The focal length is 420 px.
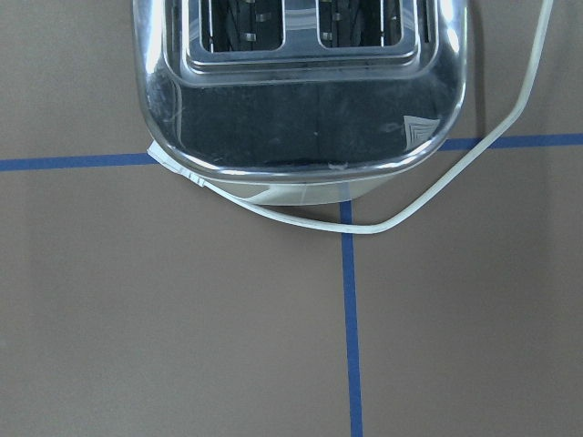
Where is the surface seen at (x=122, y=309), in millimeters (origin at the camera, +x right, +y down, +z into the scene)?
(-149, 78, 372)

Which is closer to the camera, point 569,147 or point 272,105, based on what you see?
point 272,105

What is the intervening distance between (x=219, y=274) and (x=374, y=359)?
0.502 ft

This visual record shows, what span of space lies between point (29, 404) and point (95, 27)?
342mm

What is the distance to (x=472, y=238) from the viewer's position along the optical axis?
368 millimetres

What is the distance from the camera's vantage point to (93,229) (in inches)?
14.77

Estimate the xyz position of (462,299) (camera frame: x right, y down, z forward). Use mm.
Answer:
(148, 68, 366)

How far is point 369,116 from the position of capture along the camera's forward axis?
0.188 meters

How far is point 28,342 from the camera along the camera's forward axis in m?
0.372

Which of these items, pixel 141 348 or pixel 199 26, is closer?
pixel 199 26

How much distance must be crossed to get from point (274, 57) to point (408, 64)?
60 millimetres

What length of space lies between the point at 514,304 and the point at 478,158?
13.0 centimetres

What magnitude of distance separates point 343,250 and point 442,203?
0.313ft

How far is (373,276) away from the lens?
36.8cm

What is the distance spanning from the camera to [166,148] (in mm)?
193

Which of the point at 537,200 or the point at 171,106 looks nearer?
the point at 171,106

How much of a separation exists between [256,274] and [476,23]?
0.297 metres

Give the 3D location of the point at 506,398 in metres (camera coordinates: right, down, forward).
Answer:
(0.184, 0.153, 0.362)

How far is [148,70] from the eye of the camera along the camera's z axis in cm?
19.1

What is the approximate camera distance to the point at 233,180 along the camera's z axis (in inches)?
7.70

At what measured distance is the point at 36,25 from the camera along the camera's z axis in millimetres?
384
